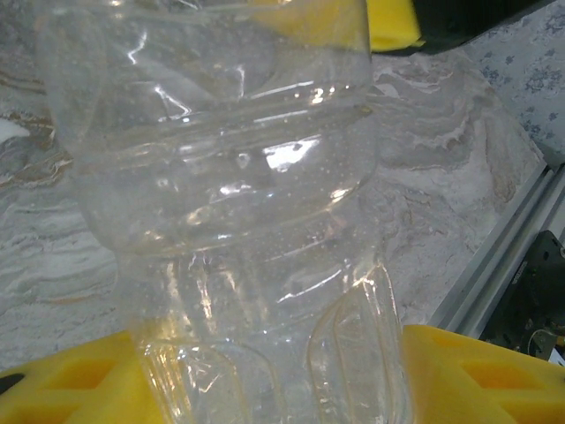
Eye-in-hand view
* **range to the spot at (x=548, y=210):** 19 inches
* **the spot at (x=546, y=348) distance to camera:** 14 inches
* **depth margin the spot at (x=453, y=134) over the spot at (x=474, y=291):** 3 inches
* **the spot at (x=70, y=329) depth (from camera):** 7 inches
* **Distance (the spot at (x=460, y=33), the spot at (x=546, y=348)):** 14 inches
* **est. distance the spot at (x=70, y=329) to the spot at (x=548, y=210):** 22 inches
